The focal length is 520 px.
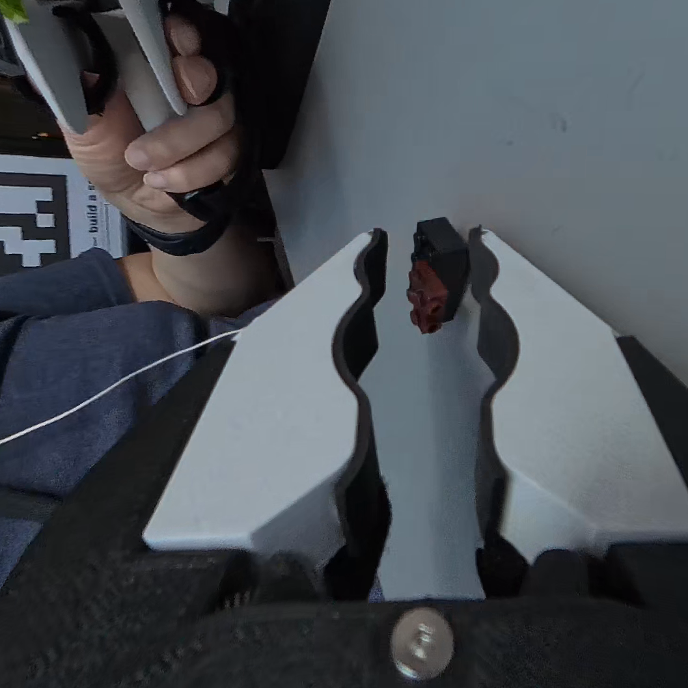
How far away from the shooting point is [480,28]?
0.144 meters

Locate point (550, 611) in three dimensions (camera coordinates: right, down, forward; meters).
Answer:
(0.021, 0.026, 0.053)

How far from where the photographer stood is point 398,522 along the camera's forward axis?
22.1 cm

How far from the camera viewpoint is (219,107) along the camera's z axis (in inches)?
9.70

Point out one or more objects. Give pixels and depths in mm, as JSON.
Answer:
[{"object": "grey table", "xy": [652, 92], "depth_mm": 95}]

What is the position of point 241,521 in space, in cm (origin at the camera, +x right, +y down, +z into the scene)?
(-1.2, 2.1, 7.1)

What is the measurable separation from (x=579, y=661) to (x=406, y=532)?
0.566 feet

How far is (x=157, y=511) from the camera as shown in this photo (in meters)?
0.074

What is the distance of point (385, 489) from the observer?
0.229 meters

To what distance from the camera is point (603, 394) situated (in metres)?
0.078

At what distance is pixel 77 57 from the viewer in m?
0.207

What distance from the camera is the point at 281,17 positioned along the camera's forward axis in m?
0.256
